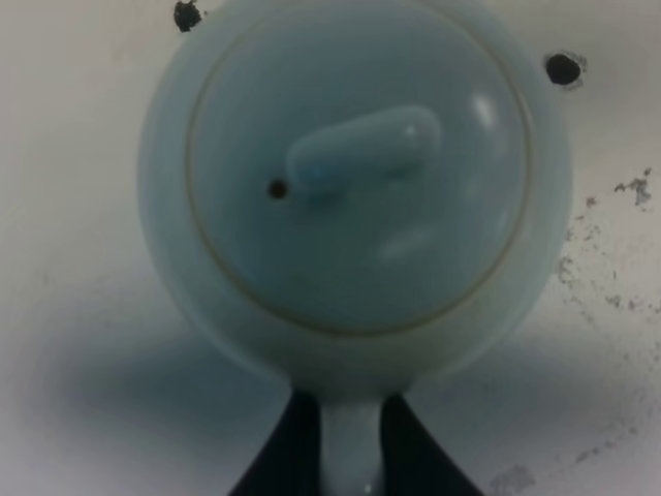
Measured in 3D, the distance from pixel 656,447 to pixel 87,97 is 7in.
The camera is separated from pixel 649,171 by 6in.
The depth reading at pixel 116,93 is 6in.
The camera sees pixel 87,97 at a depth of 6in.
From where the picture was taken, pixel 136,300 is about 6in away.
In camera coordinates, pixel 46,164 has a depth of 6in.
